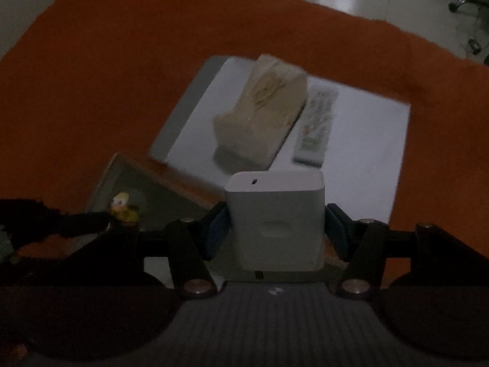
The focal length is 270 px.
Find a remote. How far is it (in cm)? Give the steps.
Pixel: (313, 132)
Edges: (301, 122), (330, 128)
Apparent span = √((330 − 301)² + (128 − 122)²) = 30 px
True span ≈ 4.7 cm
Depth = focal length × true span / apparent span = 270 × 4.7 / 30 = 42.3 cm
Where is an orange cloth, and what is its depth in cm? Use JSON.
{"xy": [97, 75], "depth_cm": 49.9}
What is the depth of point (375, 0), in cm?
127.3
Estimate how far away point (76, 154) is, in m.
0.423
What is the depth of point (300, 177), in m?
0.135
